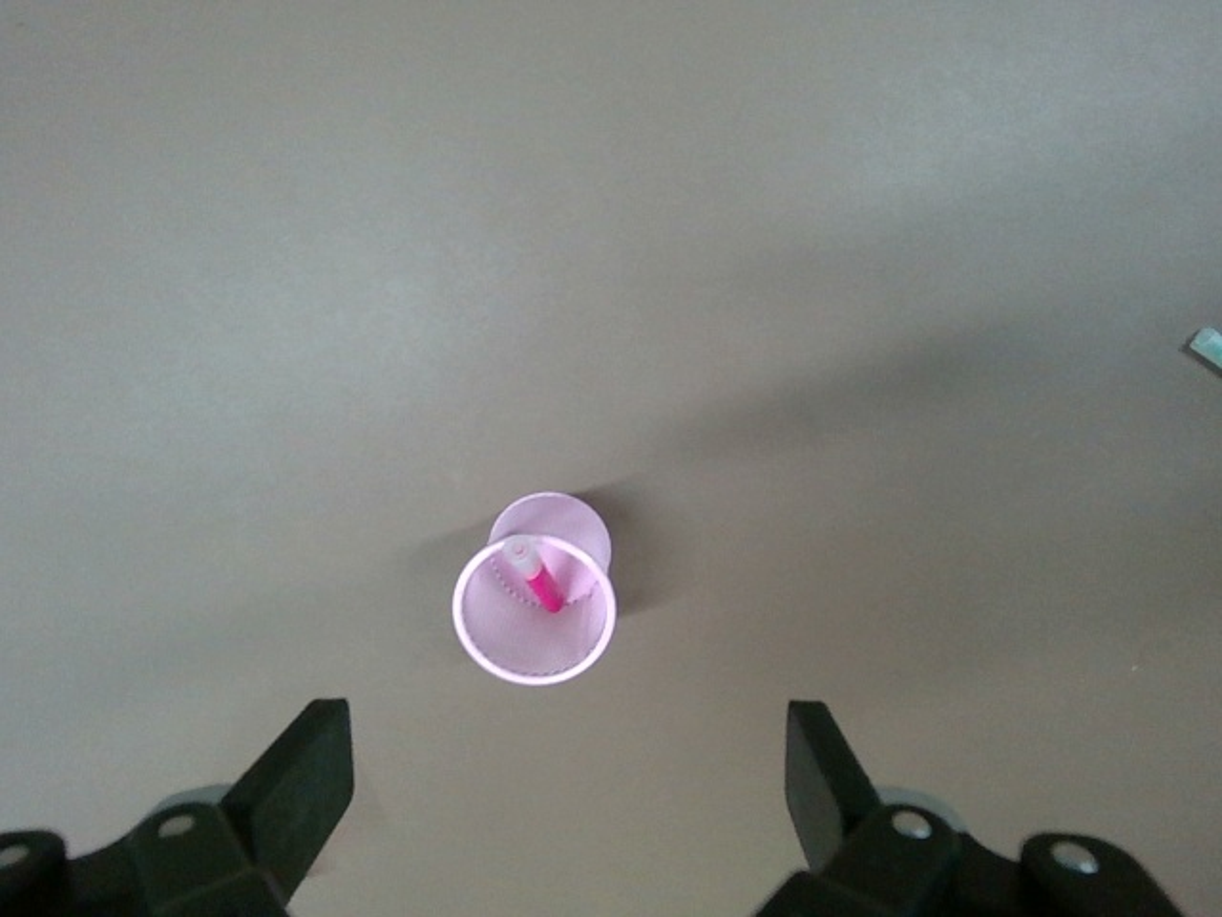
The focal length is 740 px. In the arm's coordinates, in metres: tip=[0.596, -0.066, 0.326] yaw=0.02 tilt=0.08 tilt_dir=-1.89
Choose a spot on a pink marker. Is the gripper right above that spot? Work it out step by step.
Pink marker: at (520, 553)
Spot straight below the gripper: (615, 477)
Offset right in the picture ≈ -0.048 m
Offset up in the picture ≈ -0.021 m
Picture right, in the arm's axes = (cos(yaw), sin(yaw)) = (cos(0.02), sin(0.02)) = (1.000, 0.020)
Picture up, in the arm's axes = (-sin(yaw), cos(yaw)) = (-0.020, 1.000)
Move = offset right · picture right + offset up · picture up = -0.048 · (1.000, 0.020) + (-0.021) · (-0.020, 1.000) = (-0.048, -0.022) m
Target = tip + move = (0.596, -0.066) + (-0.048, -0.022) = (0.548, -0.088) m
Length of the move = √((-0.048)² + (-0.022)²) = 0.053 m
Lined up (within 0.02 m)? 0.053 ≥ 0.02, so no
